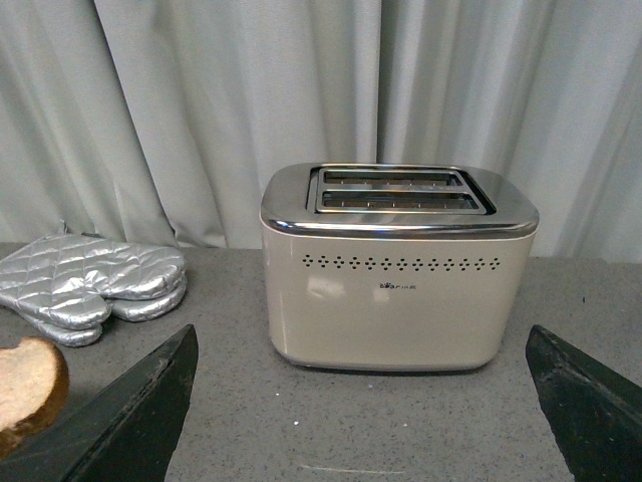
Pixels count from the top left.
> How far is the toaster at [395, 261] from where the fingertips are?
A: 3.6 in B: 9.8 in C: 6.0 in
B
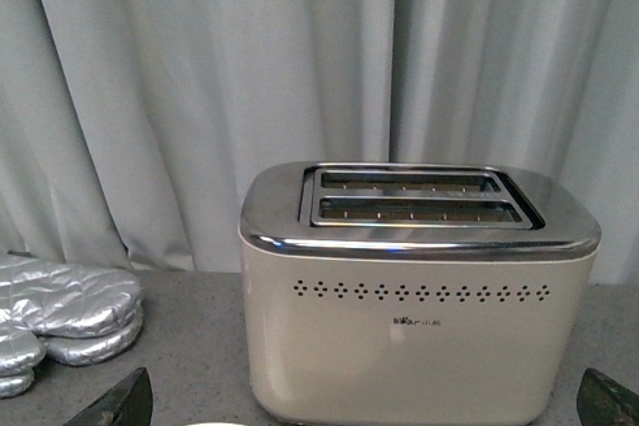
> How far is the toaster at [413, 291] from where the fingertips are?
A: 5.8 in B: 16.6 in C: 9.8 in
C
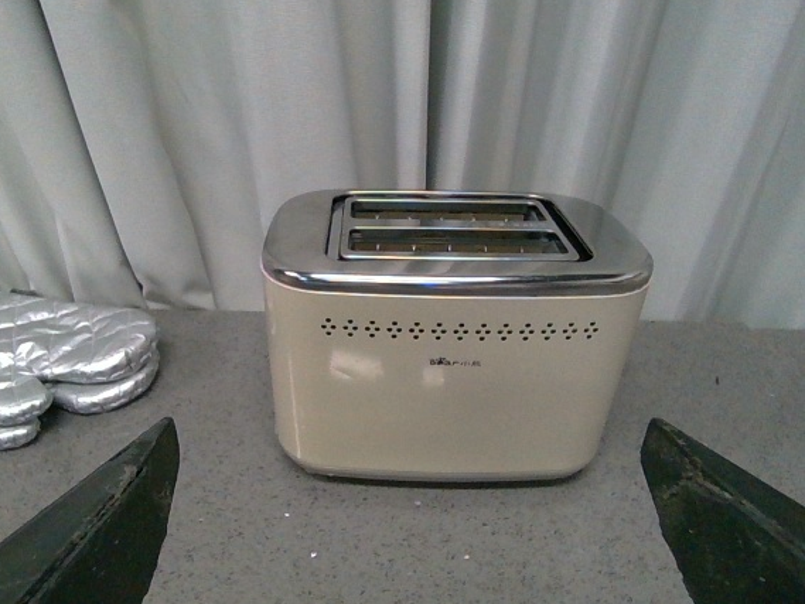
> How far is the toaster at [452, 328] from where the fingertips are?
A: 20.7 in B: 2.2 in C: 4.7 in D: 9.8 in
D
